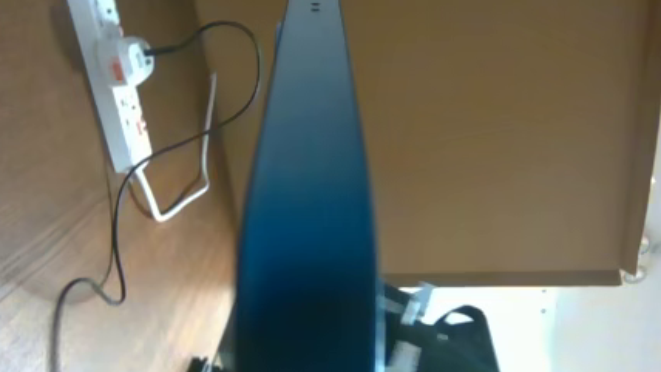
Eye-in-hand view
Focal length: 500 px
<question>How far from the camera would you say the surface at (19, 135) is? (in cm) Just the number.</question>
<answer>42.6</answer>
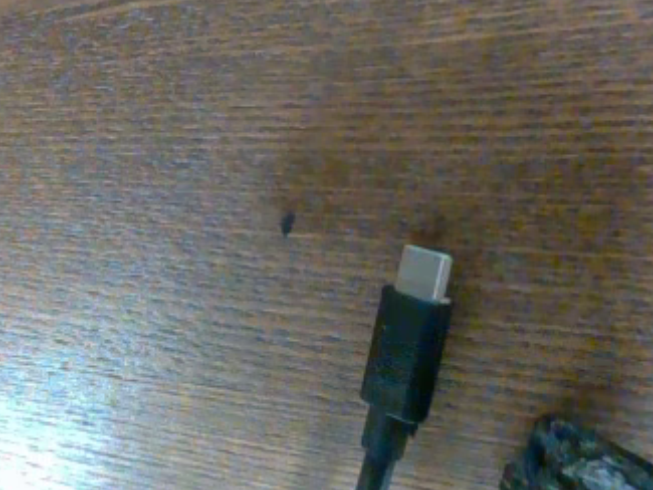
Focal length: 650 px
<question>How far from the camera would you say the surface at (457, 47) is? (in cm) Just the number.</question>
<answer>9.4</answer>
